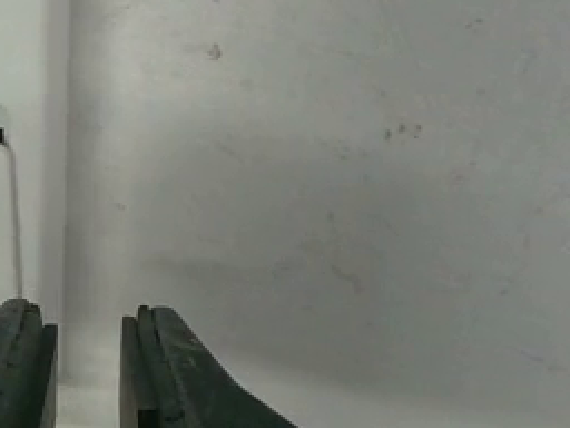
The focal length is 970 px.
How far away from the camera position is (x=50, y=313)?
0.17m

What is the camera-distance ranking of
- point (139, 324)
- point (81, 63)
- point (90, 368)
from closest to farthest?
point (139, 324) → point (81, 63) → point (90, 368)

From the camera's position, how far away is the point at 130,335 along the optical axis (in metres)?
0.15

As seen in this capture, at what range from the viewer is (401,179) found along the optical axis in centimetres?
17.1

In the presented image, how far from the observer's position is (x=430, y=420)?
0.623 feet

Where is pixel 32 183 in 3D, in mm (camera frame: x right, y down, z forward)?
(-40, -5, 148)

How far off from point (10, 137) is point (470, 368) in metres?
0.09

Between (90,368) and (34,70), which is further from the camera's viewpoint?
(90,368)

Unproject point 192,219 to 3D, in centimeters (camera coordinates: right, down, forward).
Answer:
(-1.7, 0.1, 17.3)

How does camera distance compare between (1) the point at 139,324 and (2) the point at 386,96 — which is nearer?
(1) the point at 139,324

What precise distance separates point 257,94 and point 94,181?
33 mm

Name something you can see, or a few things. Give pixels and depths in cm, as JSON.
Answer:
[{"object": "white table", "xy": [548, 1], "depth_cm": 15.9}]

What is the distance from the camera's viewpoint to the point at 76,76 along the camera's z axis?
0.16 meters

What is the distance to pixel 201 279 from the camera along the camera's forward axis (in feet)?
0.58

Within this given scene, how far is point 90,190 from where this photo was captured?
0.561 feet

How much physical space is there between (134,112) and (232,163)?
1.9cm

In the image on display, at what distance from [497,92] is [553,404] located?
0.06m

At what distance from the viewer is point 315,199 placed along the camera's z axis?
6.78 inches
